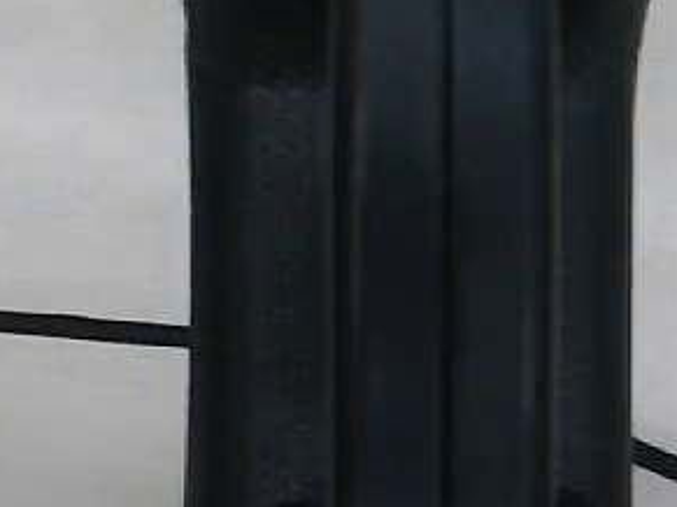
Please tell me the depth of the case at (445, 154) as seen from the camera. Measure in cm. 10.4 centimetres
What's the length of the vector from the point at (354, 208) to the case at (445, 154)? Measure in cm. 1.0 centimetres
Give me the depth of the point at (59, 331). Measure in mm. 329 millimetres
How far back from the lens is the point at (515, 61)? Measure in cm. 10.5 centimetres
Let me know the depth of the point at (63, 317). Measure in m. 0.329 metres
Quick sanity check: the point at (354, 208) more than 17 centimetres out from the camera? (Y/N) N
